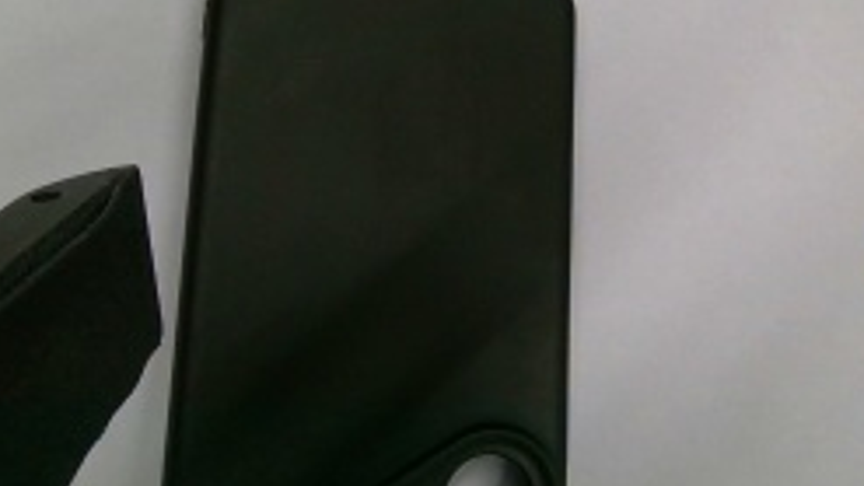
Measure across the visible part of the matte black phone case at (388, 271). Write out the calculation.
Real span ~ 7.6 cm
Endpoints: (188, 266), (569, 276)
Apparent span = sqrt((569 - 188)**2 + (276 - 266)**2) = 381 px
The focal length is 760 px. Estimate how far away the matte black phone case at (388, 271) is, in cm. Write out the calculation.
Depth = focal length * real span / apparent span = 760 * 7.6 / 381 = 15.2 cm
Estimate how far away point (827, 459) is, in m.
0.182
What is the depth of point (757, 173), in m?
0.187
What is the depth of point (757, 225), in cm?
18.5
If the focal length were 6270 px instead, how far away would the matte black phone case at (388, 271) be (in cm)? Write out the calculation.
Depth = focal length * real span / apparent span = 6270 * 7.6 / 381 = 125.1 cm
